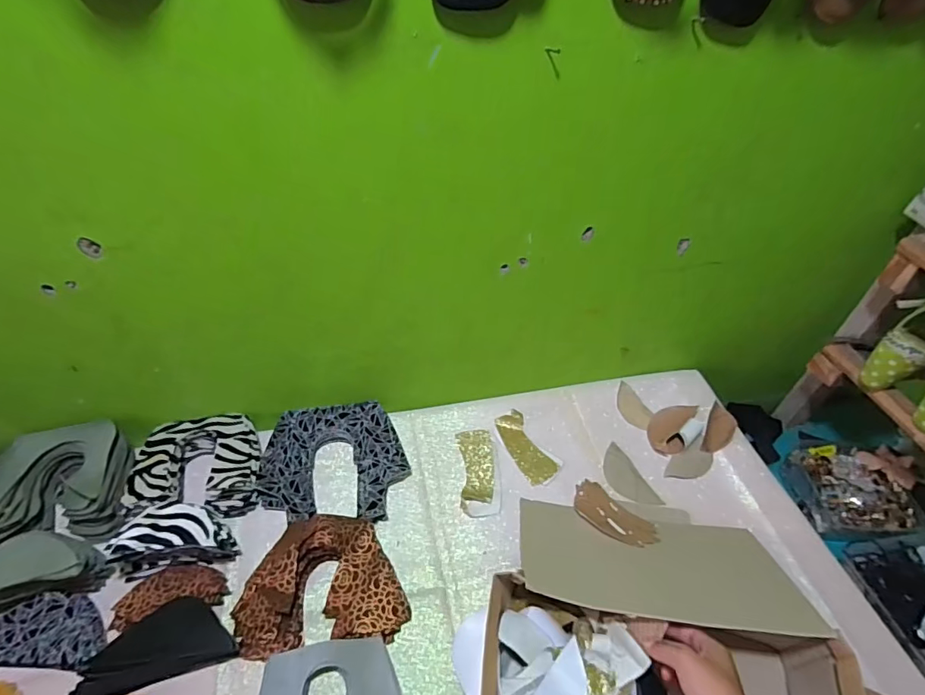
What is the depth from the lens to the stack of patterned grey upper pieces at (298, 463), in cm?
69.0
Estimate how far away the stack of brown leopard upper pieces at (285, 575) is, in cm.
57.1
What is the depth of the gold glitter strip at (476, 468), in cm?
70.8
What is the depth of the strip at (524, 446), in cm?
73.3
